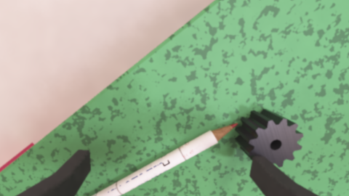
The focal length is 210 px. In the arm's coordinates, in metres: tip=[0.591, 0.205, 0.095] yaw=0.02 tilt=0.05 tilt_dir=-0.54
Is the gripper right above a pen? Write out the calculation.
Pen: at (156, 167)
Spot straight below the gripper: (167, 149)
Error right in the picture ≈ -0.008 m
Error up in the picture ≈ -0.010 m
Picture right, in the arm's axes = (cos(yaw), sin(yaw)) = (cos(0.02), sin(0.02)) = (1.000, 0.020)
Picture up, in the arm's axes = (-sin(yaw), cos(yaw)) = (-0.020, 1.000)
Move = error right × picture right + error up × picture up = -0.008 × (1.000, 0.020) + (-0.010) × (-0.020, 1.000) = (-0.008, -0.010) m
Target = tip + move = (0.591, 0.205) + (-0.008, -0.010) = (0.583, 0.195) m
Length of the move = √((-0.008)² + (-0.010)²) = 0.013 m
Lined up (within 0.02 m)? 0.013 < 0.02, so yes
